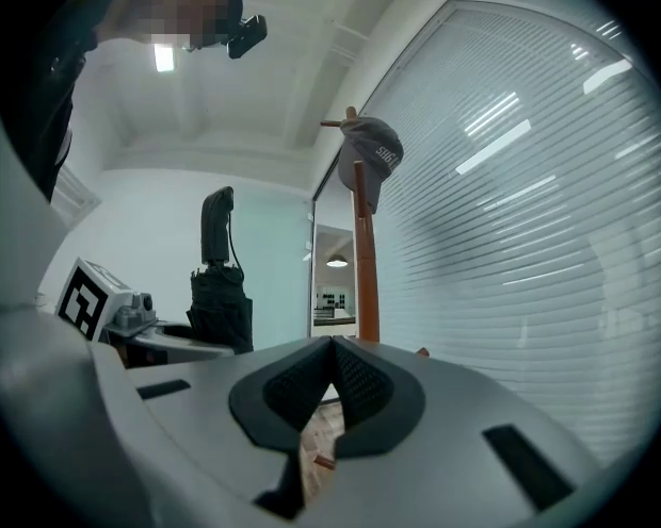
Tell which is farther away: point (284, 250) or the umbrella.
Answer: point (284, 250)
